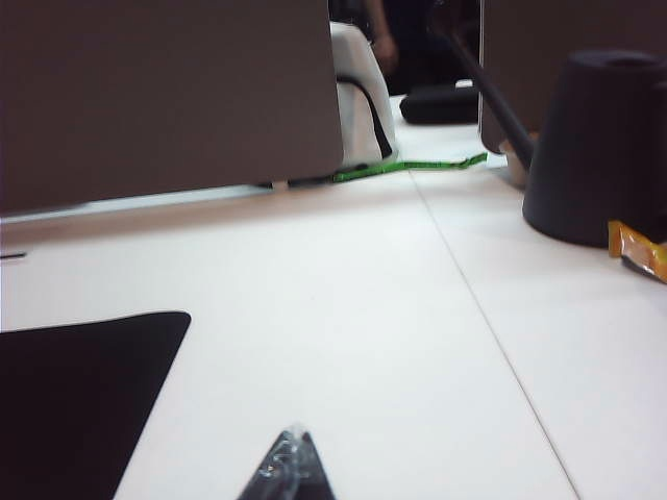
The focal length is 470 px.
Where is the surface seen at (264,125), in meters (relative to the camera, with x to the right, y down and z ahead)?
(-0.106, -0.173, 0.665)

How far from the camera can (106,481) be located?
0.922 ft

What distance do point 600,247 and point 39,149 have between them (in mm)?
723

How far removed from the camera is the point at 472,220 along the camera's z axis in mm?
556

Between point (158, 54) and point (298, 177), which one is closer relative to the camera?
point (158, 54)

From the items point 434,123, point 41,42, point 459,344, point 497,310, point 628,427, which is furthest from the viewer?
point 434,123

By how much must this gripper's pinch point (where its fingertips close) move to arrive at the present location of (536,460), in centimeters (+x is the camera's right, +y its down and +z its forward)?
(11.8, 8.1, 17.0)

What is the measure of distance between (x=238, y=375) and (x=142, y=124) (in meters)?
0.449

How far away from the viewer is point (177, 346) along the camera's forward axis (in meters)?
0.395

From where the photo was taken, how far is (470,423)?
293 millimetres

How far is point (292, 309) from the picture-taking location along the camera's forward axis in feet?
1.405

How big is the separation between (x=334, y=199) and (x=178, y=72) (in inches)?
10.40

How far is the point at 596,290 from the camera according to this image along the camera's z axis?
405 mm

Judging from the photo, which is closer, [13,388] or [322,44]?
[13,388]

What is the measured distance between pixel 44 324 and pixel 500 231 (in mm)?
471

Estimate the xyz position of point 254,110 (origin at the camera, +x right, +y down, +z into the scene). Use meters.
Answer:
(-0.117, -0.190, 0.655)

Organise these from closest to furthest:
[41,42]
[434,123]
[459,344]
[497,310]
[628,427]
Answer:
1. [628,427]
2. [459,344]
3. [497,310]
4. [41,42]
5. [434,123]

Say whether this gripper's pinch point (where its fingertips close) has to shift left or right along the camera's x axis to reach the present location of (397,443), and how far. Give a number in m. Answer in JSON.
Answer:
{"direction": "right", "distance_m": 0.044}

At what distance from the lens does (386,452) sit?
0.281 meters

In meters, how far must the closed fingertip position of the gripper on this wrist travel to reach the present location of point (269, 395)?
0.250

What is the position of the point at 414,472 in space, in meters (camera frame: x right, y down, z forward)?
(0.042, 0.126, 0.268)

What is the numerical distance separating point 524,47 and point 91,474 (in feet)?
2.144

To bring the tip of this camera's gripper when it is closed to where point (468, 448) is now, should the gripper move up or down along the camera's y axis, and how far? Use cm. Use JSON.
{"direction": "down", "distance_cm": 8.0}

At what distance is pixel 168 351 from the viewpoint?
0.388 m

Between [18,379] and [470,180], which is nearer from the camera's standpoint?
[18,379]

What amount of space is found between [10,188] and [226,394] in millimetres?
571

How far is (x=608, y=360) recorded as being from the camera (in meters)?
0.329
